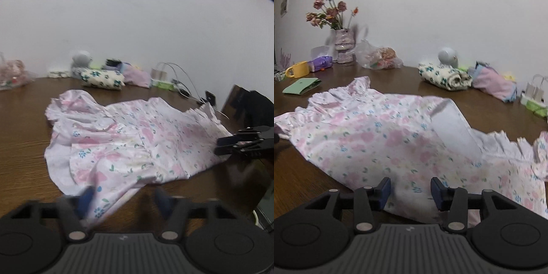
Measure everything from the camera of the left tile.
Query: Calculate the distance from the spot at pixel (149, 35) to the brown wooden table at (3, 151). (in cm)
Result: 81.6 cm
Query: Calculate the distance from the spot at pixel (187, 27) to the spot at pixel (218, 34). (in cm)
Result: 29.9 cm
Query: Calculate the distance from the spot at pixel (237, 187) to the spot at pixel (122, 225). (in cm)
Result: 23.2 cm
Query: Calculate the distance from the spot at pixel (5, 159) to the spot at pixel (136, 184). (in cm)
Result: 20.1 cm
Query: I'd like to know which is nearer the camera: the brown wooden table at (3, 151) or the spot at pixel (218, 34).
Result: the brown wooden table at (3, 151)
